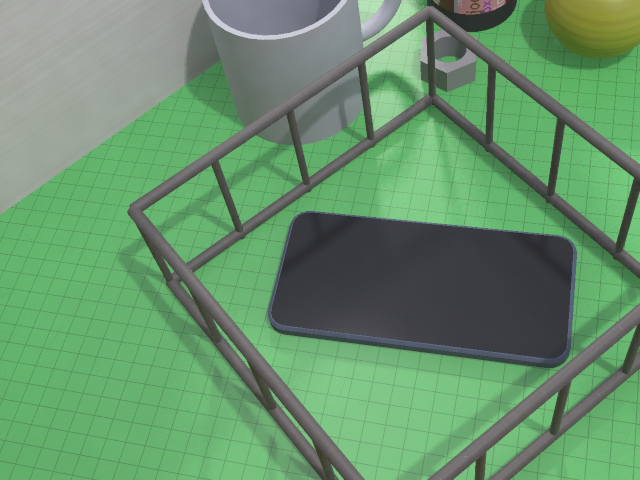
How far does the nut at (450, 70) lie from the point of view of this shot? In inches, please. Roughly is fine. Just the number. 21
How far off is the nut at (450, 70) from the phone at (427, 288)? In inches, please. Roughly is fine. Just the number. 5
Along the camera's viewing axis, how much farther is the spot at (364, 17) than the spot at (626, 12)? In inches, please. Roughly is fine. Just the number. 3
quick check: the spot at (305, 20) or the phone at (427, 288) closer to cam? phone at (427, 288)
